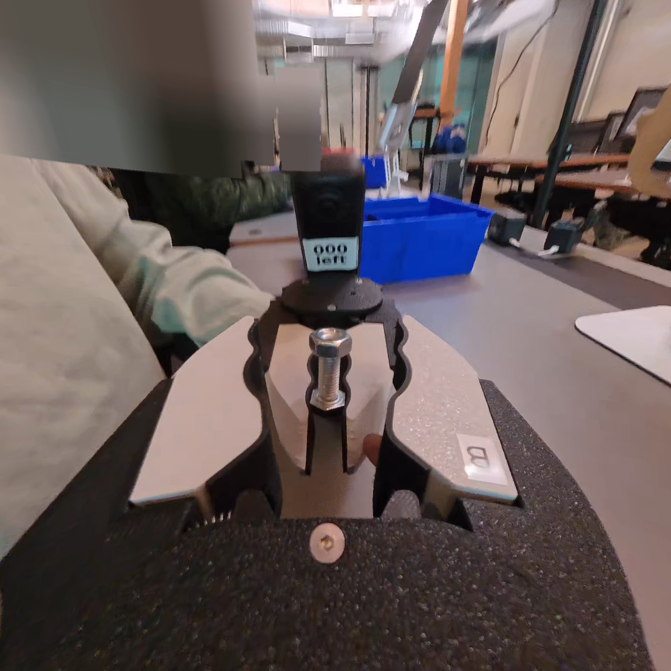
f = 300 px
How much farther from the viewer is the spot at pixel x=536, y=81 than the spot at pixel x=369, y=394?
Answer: approximately 4470 millimeters
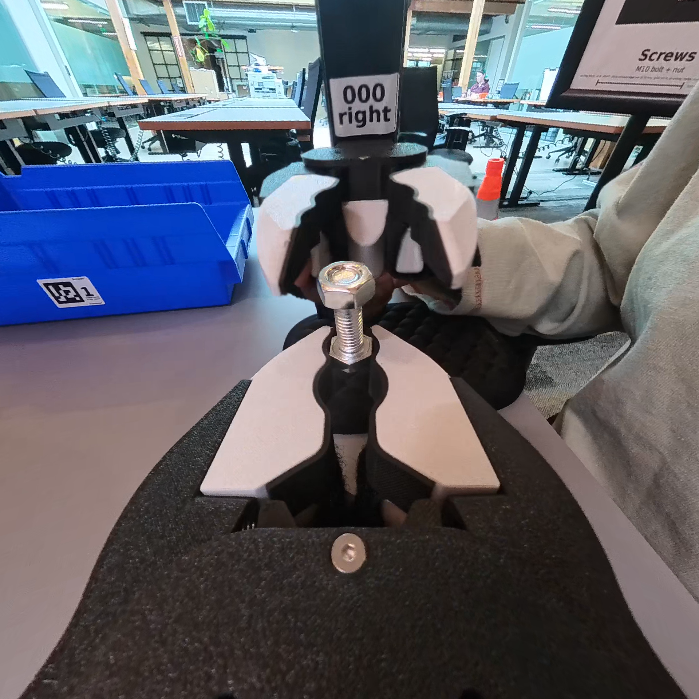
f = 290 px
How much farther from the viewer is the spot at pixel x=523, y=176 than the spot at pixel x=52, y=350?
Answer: approximately 2495 millimeters
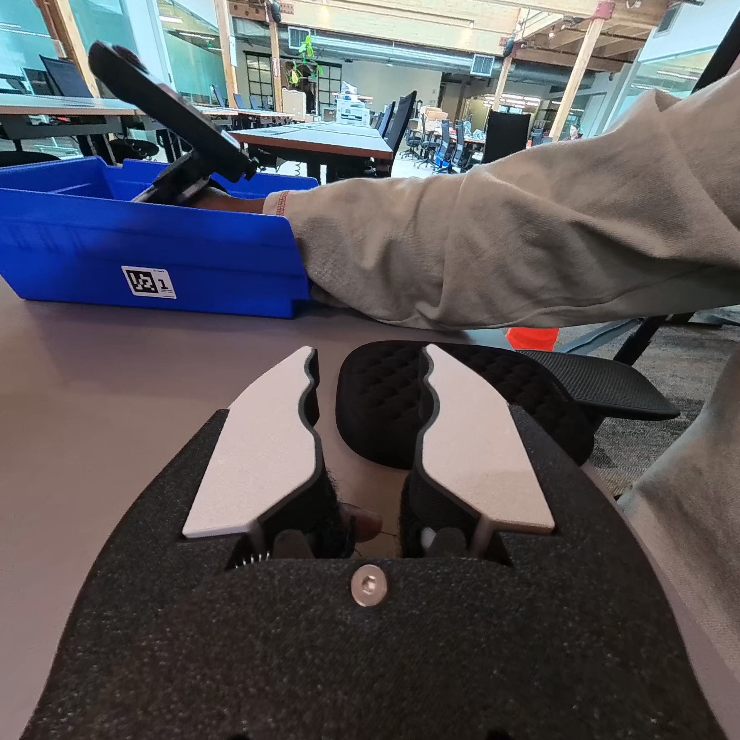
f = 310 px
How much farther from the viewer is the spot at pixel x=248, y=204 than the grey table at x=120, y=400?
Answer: approximately 87 millimeters
